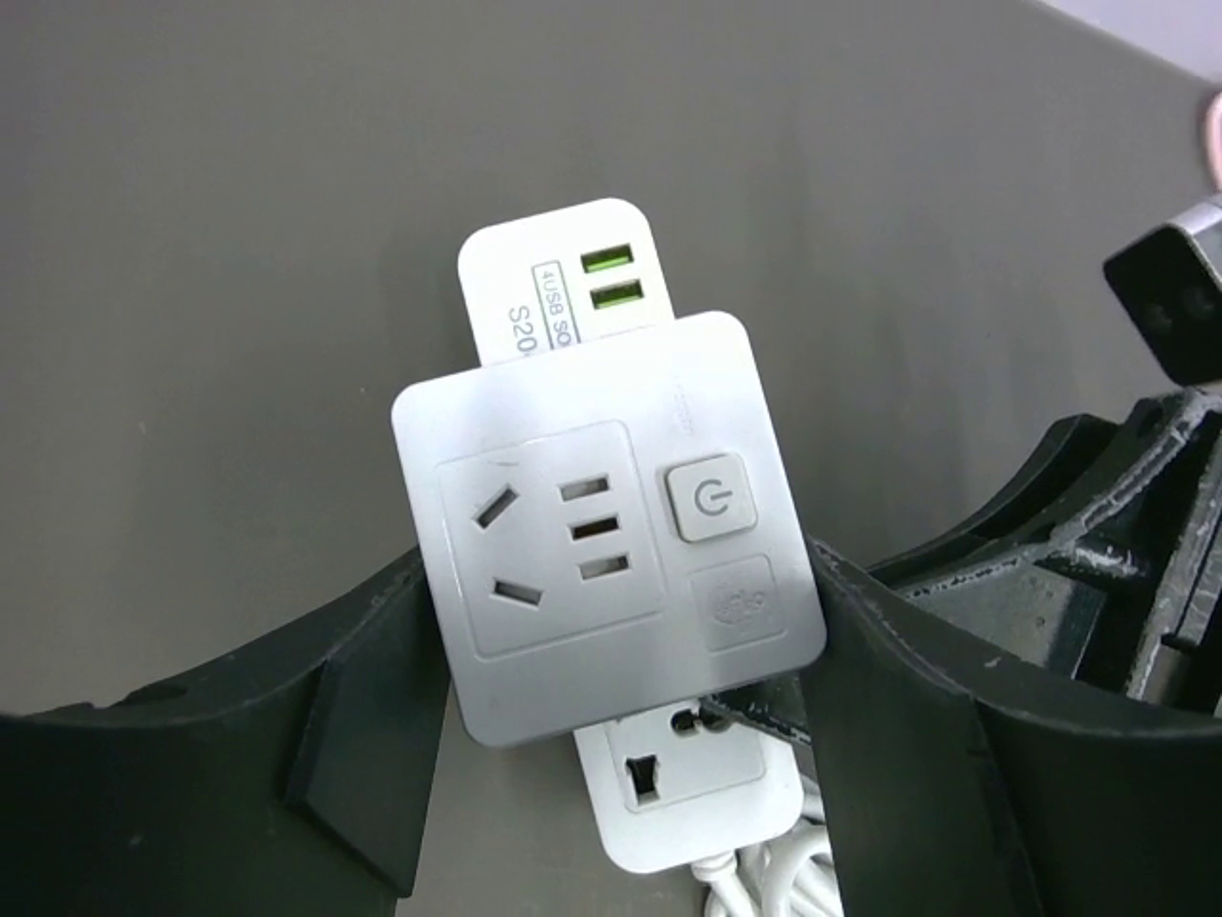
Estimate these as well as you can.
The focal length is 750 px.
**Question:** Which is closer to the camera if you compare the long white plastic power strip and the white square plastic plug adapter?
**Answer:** the white square plastic plug adapter

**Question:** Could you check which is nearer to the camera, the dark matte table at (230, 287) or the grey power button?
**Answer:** the grey power button

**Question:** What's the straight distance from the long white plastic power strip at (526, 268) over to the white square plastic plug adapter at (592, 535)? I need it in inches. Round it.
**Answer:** 4 inches

